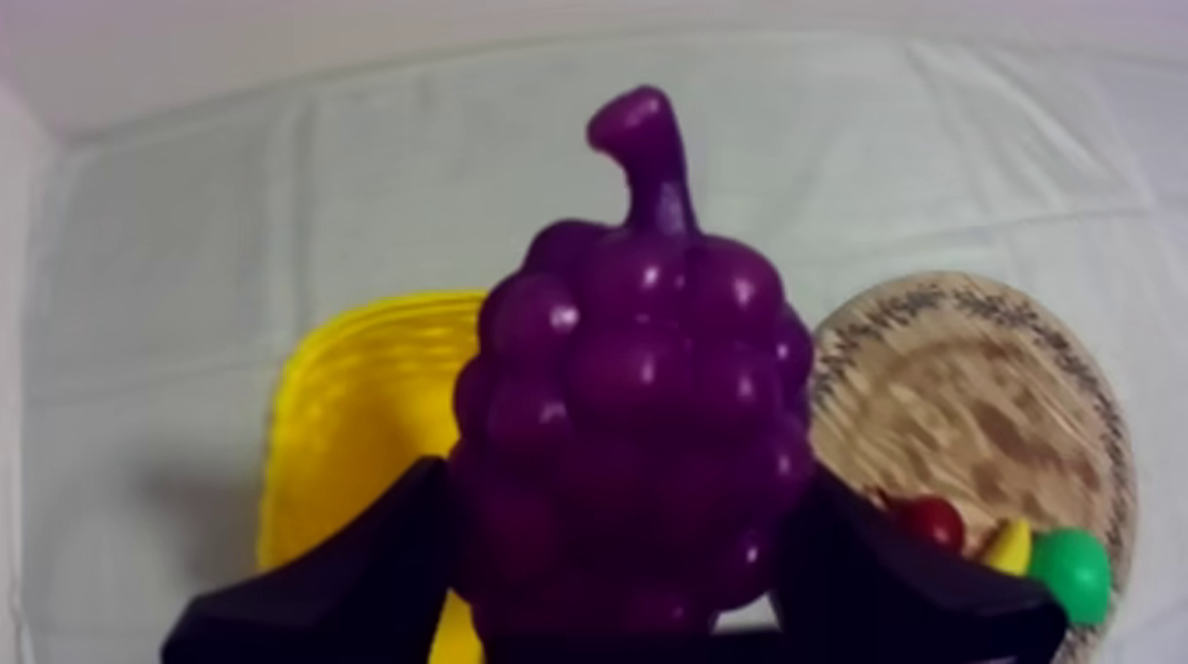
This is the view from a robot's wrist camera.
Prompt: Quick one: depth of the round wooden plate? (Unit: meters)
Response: 0.442 meters

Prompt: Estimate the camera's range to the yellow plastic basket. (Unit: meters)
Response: 0.382 meters

